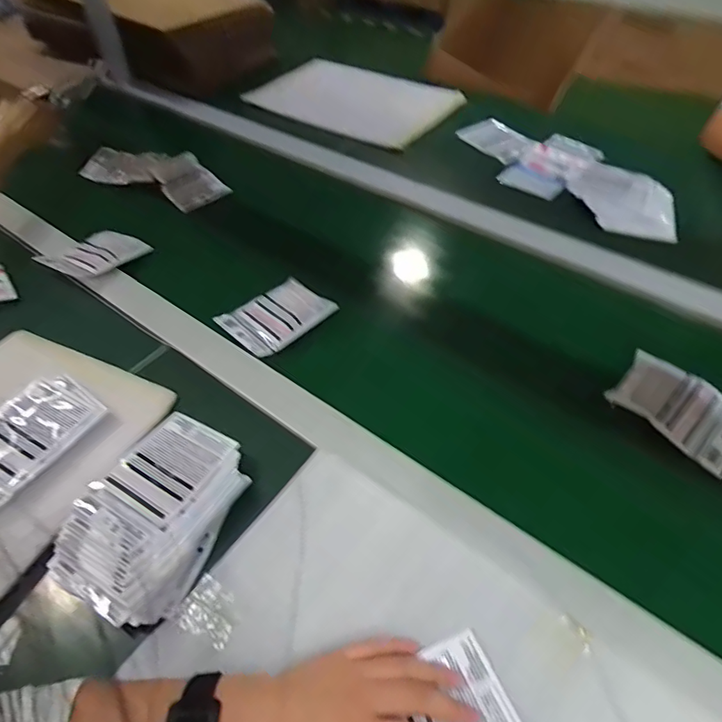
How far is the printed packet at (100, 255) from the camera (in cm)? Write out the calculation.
Endpoints: (33, 258), (153, 249)
Actual size ≈ 18.1 cm
Size in pixels = √((153 - 33)² + (258 - 249)²) = 120 px
Focal length ≈ 510 px
Depth = focal length × actual size / size in pixels = 510 × 18.1 / 120 = 76.9 cm
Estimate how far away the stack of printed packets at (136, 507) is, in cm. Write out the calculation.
Endpoints: (204, 424), (97, 613)
Actual size ≈ 20.8 cm
Size in pixels = √((204 - 97)² + (613 - 424)²) = 217 px
Depth = focal length × actual size / size in pixels = 510 × 20.8 / 217 = 48.9 cm
